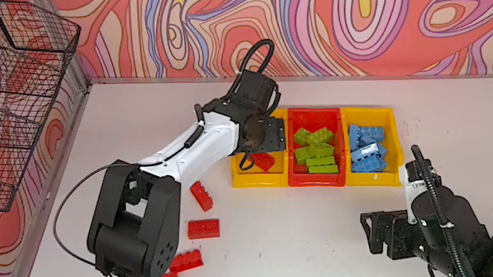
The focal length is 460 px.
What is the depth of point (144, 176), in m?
0.56
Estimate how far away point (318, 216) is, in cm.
98.4
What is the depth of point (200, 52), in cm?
122.5
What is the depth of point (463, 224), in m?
0.56
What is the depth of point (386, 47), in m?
1.23
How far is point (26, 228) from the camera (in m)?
1.01
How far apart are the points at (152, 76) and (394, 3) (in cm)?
67.3
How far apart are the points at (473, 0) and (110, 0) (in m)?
0.87
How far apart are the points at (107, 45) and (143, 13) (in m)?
0.15
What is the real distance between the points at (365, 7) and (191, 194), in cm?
60.8
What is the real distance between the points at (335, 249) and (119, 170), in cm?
52.0
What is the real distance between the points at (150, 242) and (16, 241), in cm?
61.5
